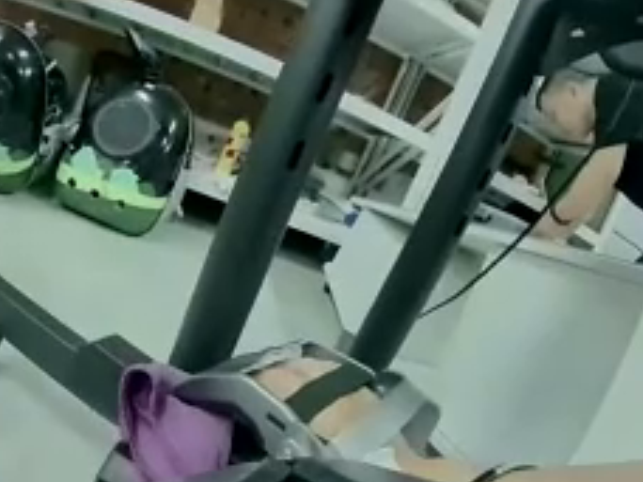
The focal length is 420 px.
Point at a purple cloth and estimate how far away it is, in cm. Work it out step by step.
Position in the image: (176, 441)
Edges: (125, 433), (206, 408)
Size in pixels = √((206 − 125)² + (433 − 408)²) = 85 px
True size ≈ 5.6 cm
Distance = focal length × true size / size in pixels = 420 × 5.6 / 85 = 27.7 cm
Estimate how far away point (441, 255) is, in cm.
41.5
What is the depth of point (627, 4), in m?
0.28
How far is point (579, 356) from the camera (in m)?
0.47
